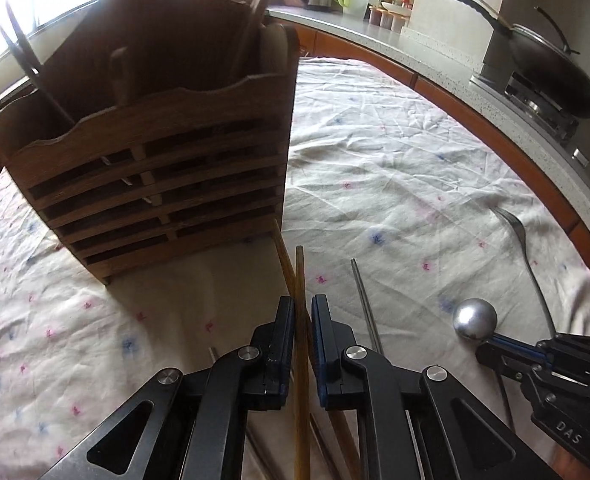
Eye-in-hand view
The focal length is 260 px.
(1) Distance of point <499, 81> from the lens? Reply in plain English.
Solution: Around 20.5 inches.
(2) Verify: point <306, 36> has smaller depth from the camera than point <338, 267>. Write 1 for yes and 0 for no.
Solution: 0
(3) What's the distance between point <499, 81> and point <306, 36>? Reply in plain English.
Solution: Straight line: 27.4 inches.
(4) Can you tell how far point <138, 103> is from the camera? Reply in plain English.
Solution: Estimated at 3.1 inches.
(5) Please determine how far apart point <273, 171> and point <338, 267> are. Reply in plain English.
Solution: Somewhere around 3.2 inches.
(6) Is point <462, 104> in excess of 10 inches from the lens? Write 1 for yes and 0 for no.
Solution: 1
(7) please estimate depth for point <273, 171>
Reply in plain English.
Solution: The camera is 5.5 inches from point <273, 171>.
(8) Would point <380, 397> be more than 1 inch from the camera in this shot? Write 1 for yes and 0 for no.
Solution: 1
